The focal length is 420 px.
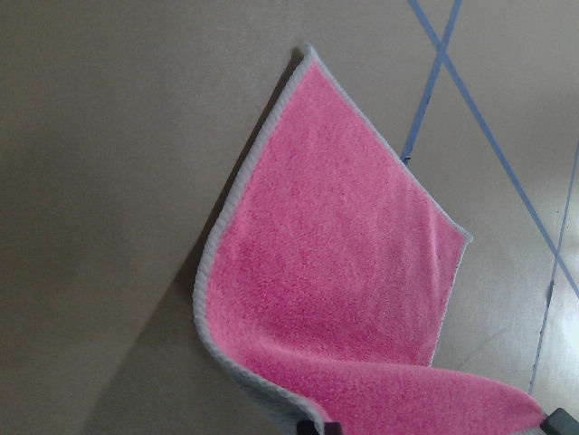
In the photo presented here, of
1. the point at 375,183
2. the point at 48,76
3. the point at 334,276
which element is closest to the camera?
the point at 48,76

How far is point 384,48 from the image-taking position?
29.5cm

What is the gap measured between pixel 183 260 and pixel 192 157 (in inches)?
1.91

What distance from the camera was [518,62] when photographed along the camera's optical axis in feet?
1.53

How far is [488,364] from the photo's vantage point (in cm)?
44.0

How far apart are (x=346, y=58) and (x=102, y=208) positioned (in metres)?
0.18

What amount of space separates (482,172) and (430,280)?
0.458 ft

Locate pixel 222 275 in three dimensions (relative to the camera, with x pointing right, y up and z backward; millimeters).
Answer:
(-33, -28, -207)

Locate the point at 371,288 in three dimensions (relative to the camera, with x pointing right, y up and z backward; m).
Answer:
(0.056, -0.048, -0.289)

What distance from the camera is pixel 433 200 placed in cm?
34.4

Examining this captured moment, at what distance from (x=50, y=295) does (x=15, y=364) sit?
0.03m

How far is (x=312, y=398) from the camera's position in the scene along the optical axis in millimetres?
219

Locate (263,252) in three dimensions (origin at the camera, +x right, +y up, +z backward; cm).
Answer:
(-1.4, -1.8, -22.4)

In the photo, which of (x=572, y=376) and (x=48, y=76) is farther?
(x=572, y=376)

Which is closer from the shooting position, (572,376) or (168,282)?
(168,282)

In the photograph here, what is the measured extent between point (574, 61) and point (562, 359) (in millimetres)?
441

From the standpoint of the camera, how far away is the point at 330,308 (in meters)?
0.26

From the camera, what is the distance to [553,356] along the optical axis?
59.2cm

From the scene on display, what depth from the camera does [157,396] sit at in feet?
0.62

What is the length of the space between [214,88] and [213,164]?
3.7 centimetres

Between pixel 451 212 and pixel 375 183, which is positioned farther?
pixel 451 212

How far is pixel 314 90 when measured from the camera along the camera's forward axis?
0.811 ft

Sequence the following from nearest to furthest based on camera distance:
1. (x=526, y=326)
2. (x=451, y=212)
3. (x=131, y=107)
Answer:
(x=131, y=107), (x=451, y=212), (x=526, y=326)
